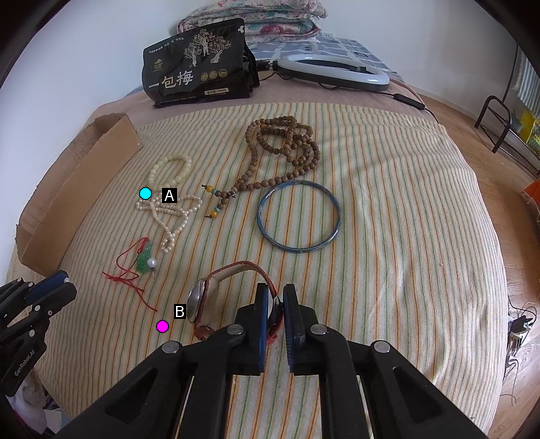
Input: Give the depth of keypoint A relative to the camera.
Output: 201 millimetres
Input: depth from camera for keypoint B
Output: 134 millimetres
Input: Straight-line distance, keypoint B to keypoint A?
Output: 147 millimetres
